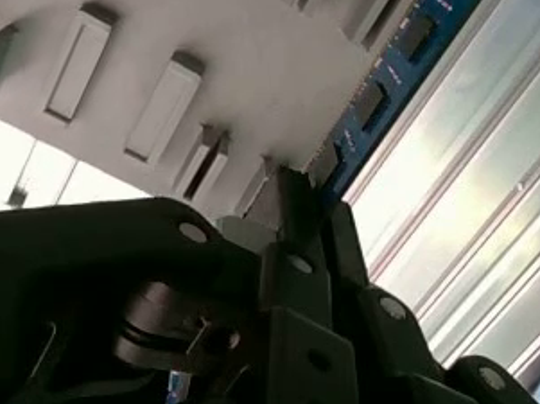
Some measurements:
what depth is the point at column 348, row 162 at
Tell me briefly.
That's 0.159 m.

Which is the closer of the two, the point at column 352, row 399 or the point at column 422, row 63? Tell me briefly.
Looks like the point at column 352, row 399.

Please determine how far apart the point at column 481, row 376 and the point at column 348, row 162 are. Tell me briefly.
Somewhere around 0.056 m.

If you measured straight from the point at column 422, row 63 to the point at column 352, row 399 with a ruler, what would you get? Tell me briefly.
Just about 0.082 m.

camera to the point at column 481, row 376 distance pls
Tell me briefly.
Around 0.124 m.

Quick one: depth of the point at column 155, row 140? Tell me briefly.
The camera is 0.363 m from the point at column 155, row 140.

What is the distance between the camera and the point at column 535, row 33? Tell me briefly.
The point at column 535, row 33 sits about 0.360 m away.

